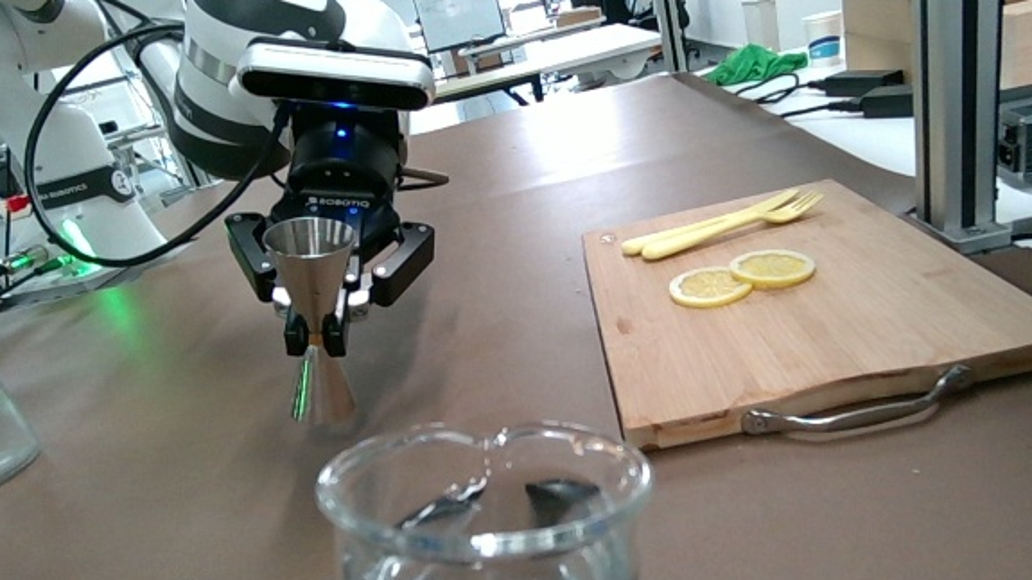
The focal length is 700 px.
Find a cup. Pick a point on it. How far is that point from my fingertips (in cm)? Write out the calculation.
Where the fingertips would meet: at (517, 554), depth ≈ 16.4 cm
Cup: at (489, 568), depth ≈ 11.7 cm
Forward = object depth − fingertip depth = 11.7 − 16.4 = -4.7 cm
Right of the fingertips ≈ -0.2 cm
Down from the fingertips ≈ -1.5 cm
Total distance = √(forward² + right² + down²) = √((-4.7)² + (-0.2)² + (-1.5)²) = 4.9 cm
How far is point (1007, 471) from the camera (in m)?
0.296
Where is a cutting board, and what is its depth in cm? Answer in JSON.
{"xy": [894, 307], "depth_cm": 40.6}
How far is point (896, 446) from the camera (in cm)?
32.6
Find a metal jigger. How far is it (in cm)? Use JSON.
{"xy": [309, 248], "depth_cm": 36.5}
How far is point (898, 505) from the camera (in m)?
0.293
